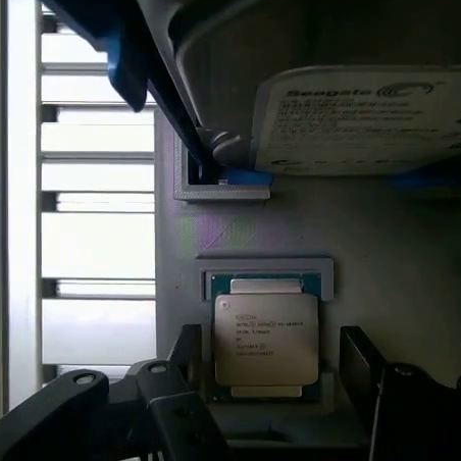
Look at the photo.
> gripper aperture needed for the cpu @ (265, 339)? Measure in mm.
Around 42 mm across.
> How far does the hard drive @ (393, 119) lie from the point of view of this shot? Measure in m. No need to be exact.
It's about 0.07 m away.
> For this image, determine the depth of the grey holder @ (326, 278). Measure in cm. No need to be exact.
Roughly 16 cm.
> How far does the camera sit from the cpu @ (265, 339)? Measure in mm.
About 159 mm from the camera.
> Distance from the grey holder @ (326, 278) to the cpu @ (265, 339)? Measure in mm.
Around 34 mm.
